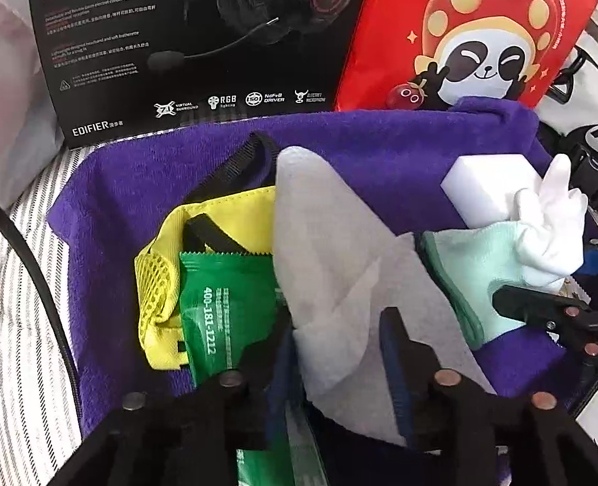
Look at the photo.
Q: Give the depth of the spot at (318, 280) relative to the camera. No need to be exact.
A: 0.12 meters
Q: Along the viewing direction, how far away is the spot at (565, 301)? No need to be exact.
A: 0.12 meters
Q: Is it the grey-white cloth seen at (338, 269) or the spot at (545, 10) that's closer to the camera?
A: the grey-white cloth seen at (338, 269)
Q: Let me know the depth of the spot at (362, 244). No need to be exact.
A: 0.13 meters
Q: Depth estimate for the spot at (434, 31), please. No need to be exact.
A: 0.18 meters
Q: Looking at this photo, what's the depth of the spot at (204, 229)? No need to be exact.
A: 0.15 meters
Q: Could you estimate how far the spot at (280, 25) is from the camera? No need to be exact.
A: 0.17 meters
